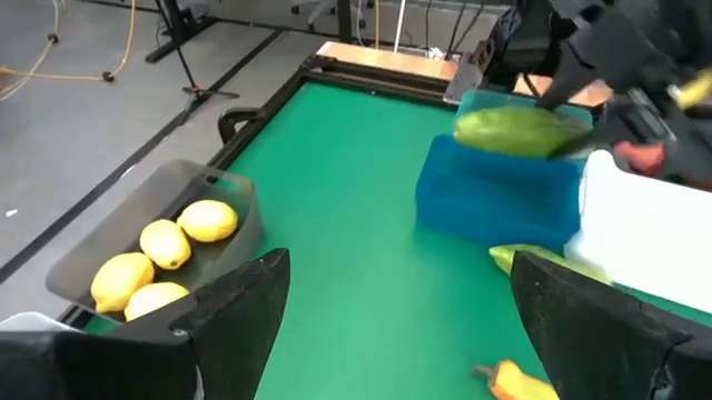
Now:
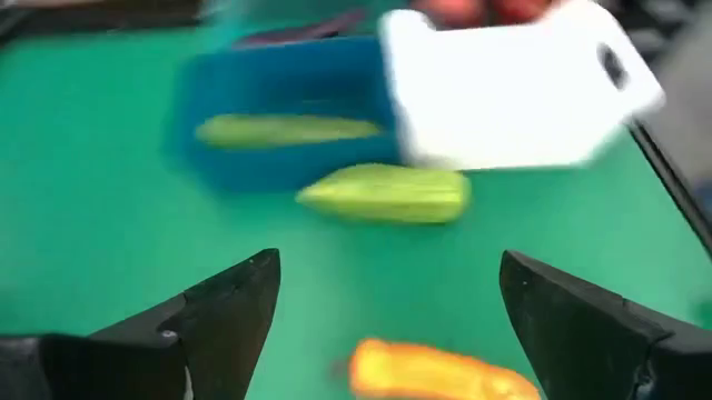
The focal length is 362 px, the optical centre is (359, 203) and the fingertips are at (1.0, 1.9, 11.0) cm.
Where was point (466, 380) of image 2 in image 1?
out of view
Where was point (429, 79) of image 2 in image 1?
[609, 206]
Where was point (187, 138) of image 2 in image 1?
[418, 184]
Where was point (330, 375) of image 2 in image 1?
[471, 377]
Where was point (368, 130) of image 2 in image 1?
[545, 225]
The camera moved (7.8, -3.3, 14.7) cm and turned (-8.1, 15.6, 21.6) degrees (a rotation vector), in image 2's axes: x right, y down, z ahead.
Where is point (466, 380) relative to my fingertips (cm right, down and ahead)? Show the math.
Match in image 1: out of view, so can't triangulate
Estimated depth ≈ 21.5 cm
Right of the camera = (x - centre x) * depth / focal length = (466 - 359) * 21.5 / 362 = 6.4 cm
Down from the camera = (y - centre y) * depth / focal length = (380 - 203) * 21.5 / 362 = 10.5 cm
Offset = (right, down, depth) - fingertips = (6.4, 10.5, 21.5) - (1.0, 1.9, 11.0) = (5.4, 8.6, 10.5) cm
Would the fingertips close on that exact spot? no
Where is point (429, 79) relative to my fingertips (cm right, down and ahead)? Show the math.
Match in image 1: (609, 206)
Lens distortion: small, but the point shifts too little to triangulate reliably
Estimated depth ≈ 31.2 cm
Right of the camera = (x - centre x) * depth / focal length = (429 - 359) * 31.2 / 362 = 6.0 cm
Down from the camera = (y - centre y) * depth / focal length = (79 - 203) * 31.2 / 362 = -10.7 cm
Offset = (right, down, depth) - fingertips = (6.0, -10.7, 31.2) - (1.0, 1.9, 11.0) = (5.0, -12.6, 20.2) cm
Would the fingertips close on that exact spot? no
